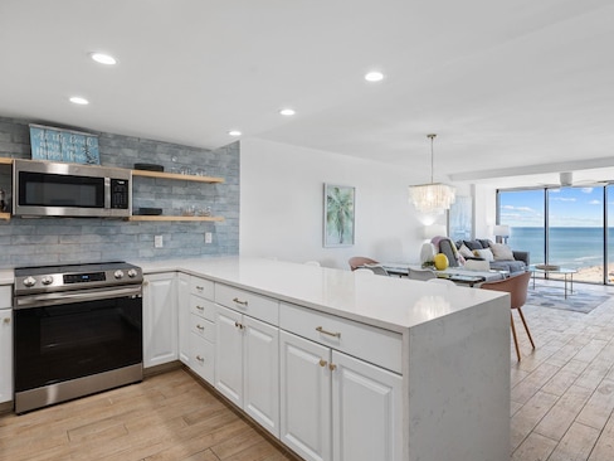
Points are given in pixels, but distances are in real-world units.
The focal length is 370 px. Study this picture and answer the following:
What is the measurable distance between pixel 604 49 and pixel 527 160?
13.1ft

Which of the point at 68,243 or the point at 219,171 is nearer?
the point at 68,243

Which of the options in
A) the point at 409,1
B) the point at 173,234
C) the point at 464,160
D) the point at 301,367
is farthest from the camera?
the point at 464,160

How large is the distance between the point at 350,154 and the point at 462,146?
5.22ft

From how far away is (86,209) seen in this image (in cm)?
317

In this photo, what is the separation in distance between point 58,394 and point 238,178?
256 centimetres

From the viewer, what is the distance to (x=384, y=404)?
4.58ft

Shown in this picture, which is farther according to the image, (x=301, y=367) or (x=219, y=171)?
(x=219, y=171)

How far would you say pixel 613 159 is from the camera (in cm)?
533

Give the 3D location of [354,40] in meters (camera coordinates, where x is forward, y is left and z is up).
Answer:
(1.80, -0.24, 0.93)

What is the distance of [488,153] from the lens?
17.2ft

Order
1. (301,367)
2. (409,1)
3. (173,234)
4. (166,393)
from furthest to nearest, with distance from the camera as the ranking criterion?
(173,234)
(166,393)
(301,367)
(409,1)

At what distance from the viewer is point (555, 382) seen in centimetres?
273

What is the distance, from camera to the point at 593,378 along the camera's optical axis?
9.07 ft

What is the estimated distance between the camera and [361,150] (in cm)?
521

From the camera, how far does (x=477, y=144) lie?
15.4 feet

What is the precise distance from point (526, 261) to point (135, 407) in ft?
25.7

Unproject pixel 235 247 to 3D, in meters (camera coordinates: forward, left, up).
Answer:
(4.31, 0.79, -0.19)

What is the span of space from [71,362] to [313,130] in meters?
3.07

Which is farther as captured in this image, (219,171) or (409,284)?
(219,171)

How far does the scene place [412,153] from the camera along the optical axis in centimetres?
533

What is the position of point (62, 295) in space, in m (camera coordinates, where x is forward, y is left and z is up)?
(2.72, 1.66, -0.45)

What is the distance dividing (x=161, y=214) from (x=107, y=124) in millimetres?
901
